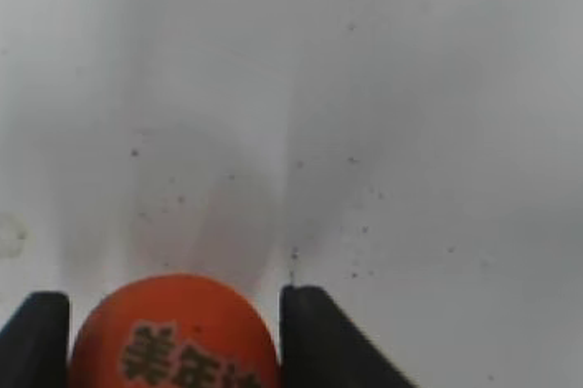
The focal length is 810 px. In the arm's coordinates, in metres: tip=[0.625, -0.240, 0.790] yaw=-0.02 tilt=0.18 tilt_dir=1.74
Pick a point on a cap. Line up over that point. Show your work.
Cap: pixel (177, 380)
Where the gripper would land: (179, 357)
Gap right in the picture ~ 0.000 m
Gap up in the picture ~ 0.005 m (as if seen from straight overhead; perspective puts the point's pixel below the landing spot)
Picture right, in the arm's axes = (cos(yaw), sin(yaw)) = (cos(-0.02), sin(-0.02)) = (1.000, -0.020)
Picture up, in the arm's axes = (-sin(yaw), cos(yaw)) = (0.020, 1.000)
Move = gap right * picture right + gap up * picture up = 0.000 * (1.000, -0.020) + 0.005 * (0.020, 1.000) = (0.000, 0.005) m
New position = tip + move = (0.625, -0.240) + (0.000, 0.005) = (0.625, -0.235) m
Distance to move = sqrt(0.000**2 + 0.005**2) = 0.005 m
Lined up already (within 0.02 m)? 0.005 < 0.02, so yes
